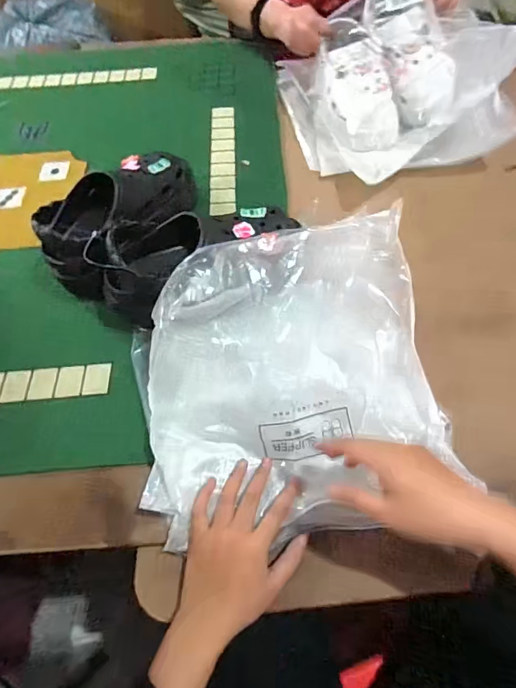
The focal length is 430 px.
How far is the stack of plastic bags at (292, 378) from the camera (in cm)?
45.3
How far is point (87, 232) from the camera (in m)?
0.518
